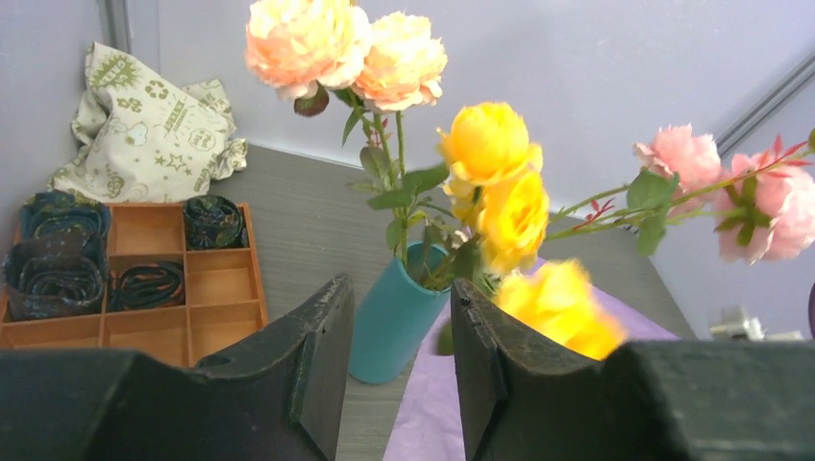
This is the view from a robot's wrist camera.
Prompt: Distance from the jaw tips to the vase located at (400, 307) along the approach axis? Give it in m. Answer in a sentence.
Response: Ignoring sideways offset, the vase located at (400, 307) is ahead of the fingertips along the gripper's axis by 0.142 m.

